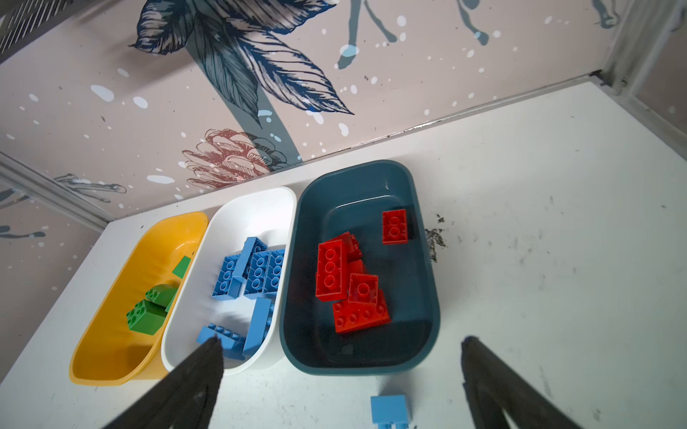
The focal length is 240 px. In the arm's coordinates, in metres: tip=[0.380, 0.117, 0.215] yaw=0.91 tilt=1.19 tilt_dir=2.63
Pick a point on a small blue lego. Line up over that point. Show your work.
Small blue lego: pixel (390, 407)
Spot straight below the gripper: (411, 394)
Error right in the picture ~ -0.016 m
Error up in the picture ~ -0.011 m
Picture right, in the arm's axes = (cos(yaw), sin(yaw)) = (cos(0.91), sin(0.91)) = (0.614, 0.790)
Picture up, in the arm's axes = (-sin(yaw), cos(yaw)) = (-0.790, 0.614)
Move = error right * picture right + error up * picture up = -0.016 * (0.614, 0.790) + (-0.011) * (-0.790, 0.614) = (-0.001, -0.019) m
New position = tip + move = (0.380, 0.117) + (-0.001, -0.019) = (0.379, 0.098) m
Length of the move = sqrt((-0.001)**2 + (-0.019)**2) = 0.019 m
Lined up to begin with (within 0.02 m)? 0.019 < 0.02, so yes
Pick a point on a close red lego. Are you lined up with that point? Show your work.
Close red lego: pixel (394, 224)
Spot straight below the gripper: (411, 394)
Error right in the picture ~ 0.015 m (measured parallel to the ground, though from here the point appears left of the landing spot)
Error up in the picture ~ 0.178 m
Picture right, in the arm's axes = (cos(yaw), sin(yaw)) = (cos(0.91), sin(0.91)) = (0.614, 0.790)
Picture up, in the arm's axes = (-sin(yaw), cos(yaw)) = (-0.790, 0.614)
Move = error right * picture right + error up * picture up = 0.015 * (0.614, 0.790) + 0.178 * (-0.790, 0.614) = (-0.131, 0.121) m
New position = tip + move = (0.380, 0.117) + (-0.131, 0.121) = (0.249, 0.238) m
Length of the move = sqrt((-0.131)**2 + 0.121**2) = 0.178 m
Lined up (within 0.02 m)? 0.178 >= 0.02, so no
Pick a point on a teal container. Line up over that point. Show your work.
Teal container: pixel (344, 201)
Spot straight below the gripper: (411, 394)
Error right in the picture ~ -0.058 m
Error up in the picture ~ 0.241 m
Picture right, in the arm's axes = (cos(yaw), sin(yaw)) = (cos(0.91), sin(0.91)) = (0.614, 0.790)
Picture up, in the arm's axes = (-sin(yaw), cos(yaw)) = (-0.790, 0.614)
Move = error right * picture right + error up * picture up = -0.058 * (0.614, 0.790) + 0.241 * (-0.790, 0.614) = (-0.226, 0.102) m
New position = tip + move = (0.380, 0.117) + (-0.226, 0.102) = (0.154, 0.219) m
Length of the move = sqrt((-0.226)**2 + 0.102**2) = 0.248 m
Lined up to begin with (within 0.02 m)? 0.248 >= 0.02, so no
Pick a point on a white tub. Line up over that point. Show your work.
White tub: pixel (258, 215)
Spot straight below the gripper: (411, 394)
Error right in the picture ~ -0.219 m
Error up in the picture ~ 0.252 m
Picture right, in the arm's axes = (cos(yaw), sin(yaw)) = (cos(0.91), sin(0.91)) = (0.614, 0.790)
Picture up, in the arm's axes = (-sin(yaw), cos(yaw)) = (-0.790, 0.614)
Move = error right * picture right + error up * picture up = -0.219 * (0.614, 0.790) + 0.252 * (-0.790, 0.614) = (-0.334, -0.018) m
New position = tip + move = (0.380, 0.117) + (-0.334, -0.018) = (0.046, 0.099) m
Length of the move = sqrt((-0.334)**2 + (-0.018)**2) = 0.334 m
Lined up to begin with (within 0.02 m)? 0.334 >= 0.02, so no
